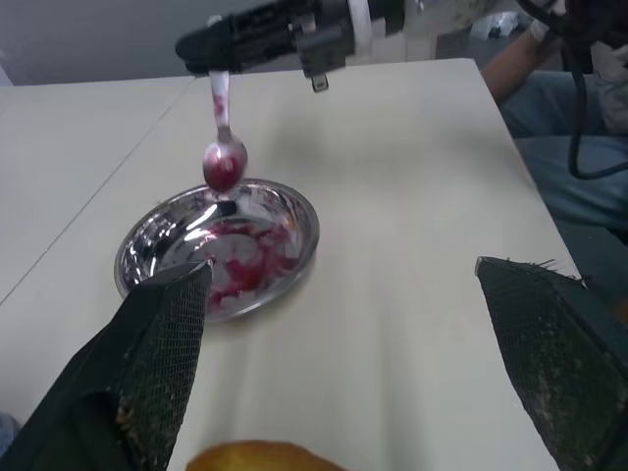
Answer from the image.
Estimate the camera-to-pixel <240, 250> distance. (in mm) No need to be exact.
277
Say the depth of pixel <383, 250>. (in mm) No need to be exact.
273
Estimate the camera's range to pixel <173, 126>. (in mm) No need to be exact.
468
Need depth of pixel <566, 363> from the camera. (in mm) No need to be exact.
67
